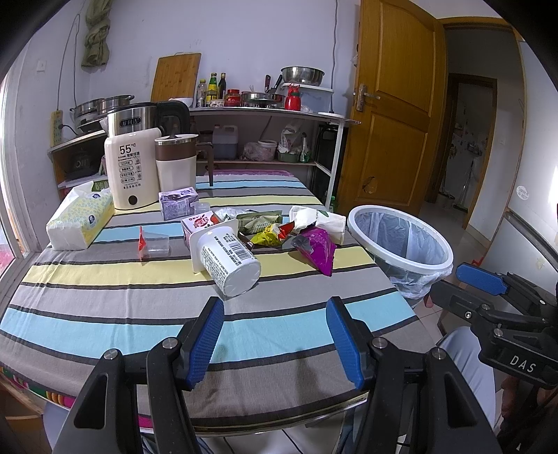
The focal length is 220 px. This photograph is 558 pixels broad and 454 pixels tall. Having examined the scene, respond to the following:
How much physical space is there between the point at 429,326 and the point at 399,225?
67.4 centimetres

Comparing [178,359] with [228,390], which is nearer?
[178,359]

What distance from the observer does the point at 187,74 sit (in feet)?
3.171

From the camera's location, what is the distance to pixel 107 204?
12.21 inches

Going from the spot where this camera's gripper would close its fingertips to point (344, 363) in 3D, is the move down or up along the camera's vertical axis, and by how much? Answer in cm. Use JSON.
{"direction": "down", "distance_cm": 1.8}

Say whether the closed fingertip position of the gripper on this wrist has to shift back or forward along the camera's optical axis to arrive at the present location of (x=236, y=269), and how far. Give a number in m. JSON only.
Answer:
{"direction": "forward", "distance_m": 0.064}

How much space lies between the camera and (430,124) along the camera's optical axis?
108.5 centimetres

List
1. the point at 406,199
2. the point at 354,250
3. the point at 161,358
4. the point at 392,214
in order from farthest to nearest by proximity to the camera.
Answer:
1. the point at 406,199
2. the point at 392,214
3. the point at 354,250
4. the point at 161,358

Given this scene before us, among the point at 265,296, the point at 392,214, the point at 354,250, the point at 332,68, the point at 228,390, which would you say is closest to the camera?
the point at 228,390

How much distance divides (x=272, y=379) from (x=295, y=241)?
17.1 cm

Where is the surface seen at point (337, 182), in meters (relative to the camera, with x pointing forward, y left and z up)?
(1.329, -0.401, 0.406)

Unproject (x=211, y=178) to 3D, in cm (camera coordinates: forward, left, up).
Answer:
(42.1, 13.6, 13.6)

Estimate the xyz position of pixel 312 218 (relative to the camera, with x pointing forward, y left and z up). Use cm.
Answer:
(31.6, -5.4, 3.8)

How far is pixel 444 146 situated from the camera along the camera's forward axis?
2006 mm

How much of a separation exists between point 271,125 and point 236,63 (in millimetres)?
528

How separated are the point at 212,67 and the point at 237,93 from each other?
0.277m

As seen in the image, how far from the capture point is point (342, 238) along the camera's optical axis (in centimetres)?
30.9

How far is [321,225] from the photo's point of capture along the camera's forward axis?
311 millimetres

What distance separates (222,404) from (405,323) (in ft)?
0.680

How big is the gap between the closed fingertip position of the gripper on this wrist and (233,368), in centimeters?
8.0

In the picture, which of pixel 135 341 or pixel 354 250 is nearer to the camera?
pixel 135 341

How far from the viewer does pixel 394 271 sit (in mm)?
310

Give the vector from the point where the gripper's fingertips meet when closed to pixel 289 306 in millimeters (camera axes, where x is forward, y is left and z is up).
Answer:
(88, -14, -31)

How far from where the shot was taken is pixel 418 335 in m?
0.188

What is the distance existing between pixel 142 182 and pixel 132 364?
0.406 meters

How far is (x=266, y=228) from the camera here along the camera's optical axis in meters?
0.295

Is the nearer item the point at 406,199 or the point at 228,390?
the point at 228,390
